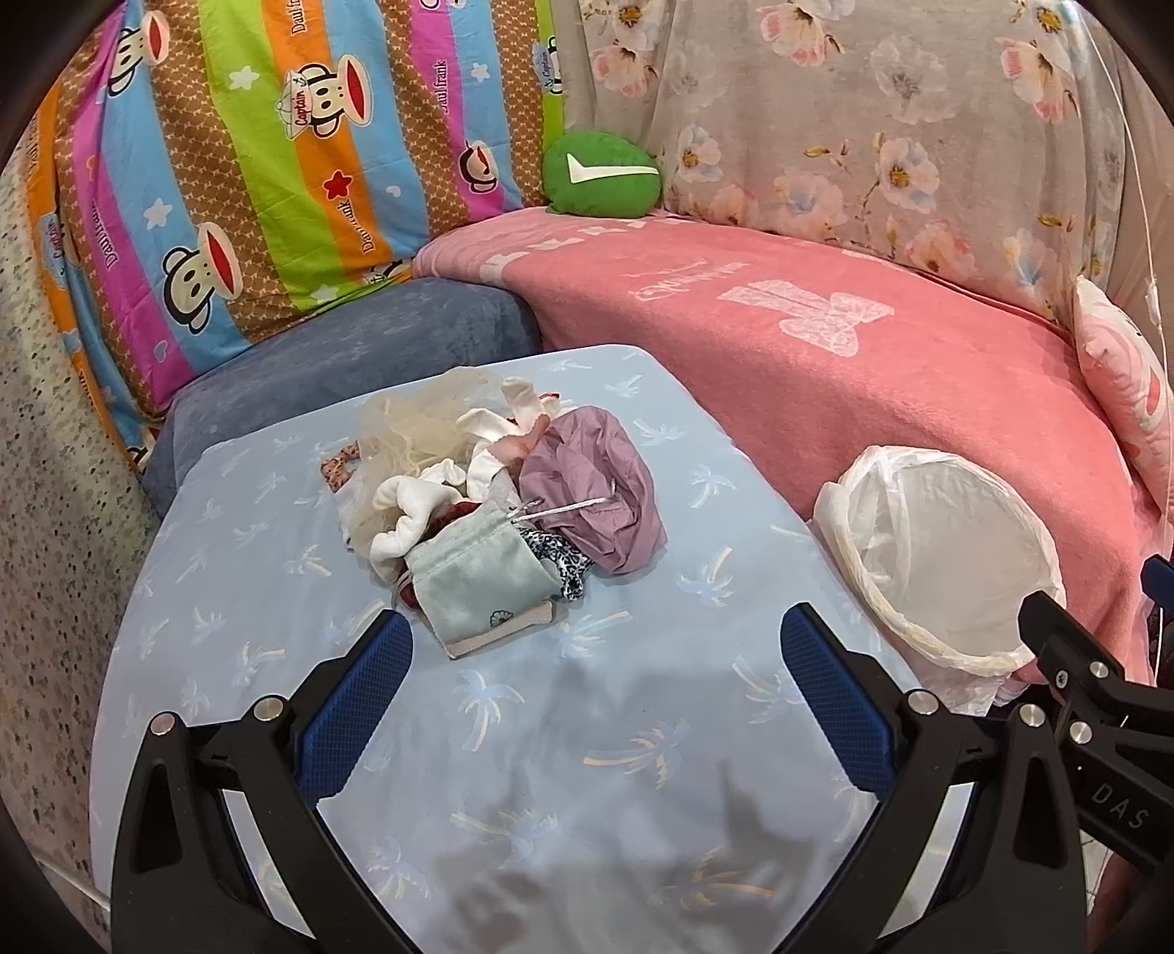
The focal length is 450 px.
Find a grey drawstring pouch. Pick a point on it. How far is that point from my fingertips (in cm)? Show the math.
Where the fingertips would meet: at (596, 597), depth ≈ 13.1 cm
Grey drawstring pouch: at (475, 577), depth ≈ 24.5 cm
Forward = object depth - fingertip depth = 24.5 - 13.1 = 11.4 cm
Right of the fingertips ≈ -6.9 cm
Down from the fingertips ≈ 2.1 cm
Distance = √(forward² + right² + down²) = √(11.4² + (-6.9)² + 2.1²) = 13.5 cm
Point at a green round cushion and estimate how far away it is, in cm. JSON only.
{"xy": [593, 173], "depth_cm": 107.4}
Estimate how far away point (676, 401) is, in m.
0.464
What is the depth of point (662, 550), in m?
0.317
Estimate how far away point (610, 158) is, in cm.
107.1
